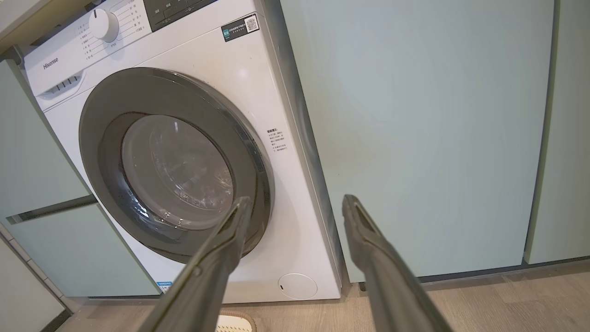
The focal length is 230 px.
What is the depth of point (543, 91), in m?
0.370
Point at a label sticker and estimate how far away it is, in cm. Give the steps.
Location: (244, 26)
Edges: (223, 34), (257, 21)
Apparent size = sqrt((257 - 223)^2 + (34 - 21)^2) = 36 px
Physical size ≈ 6.6 cm
Distance from the camera = focal length * physical size / apparent size = 230 * 6.6 / 36 = 42.2 cm
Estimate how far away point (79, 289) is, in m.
0.875
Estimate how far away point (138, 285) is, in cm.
77.7
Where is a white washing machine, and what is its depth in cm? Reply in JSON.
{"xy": [164, 79], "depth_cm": 41.7}
